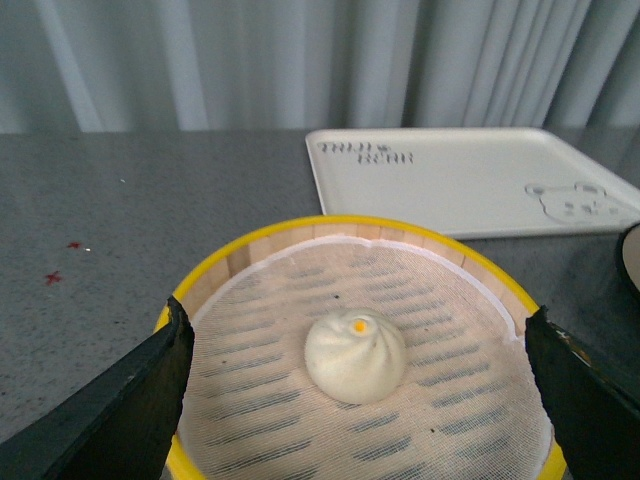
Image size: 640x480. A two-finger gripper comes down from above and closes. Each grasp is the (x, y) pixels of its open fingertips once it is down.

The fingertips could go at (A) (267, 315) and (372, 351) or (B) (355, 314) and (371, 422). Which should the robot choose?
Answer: B

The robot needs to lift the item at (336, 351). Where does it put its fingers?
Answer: [[286, 349], [421, 373]]

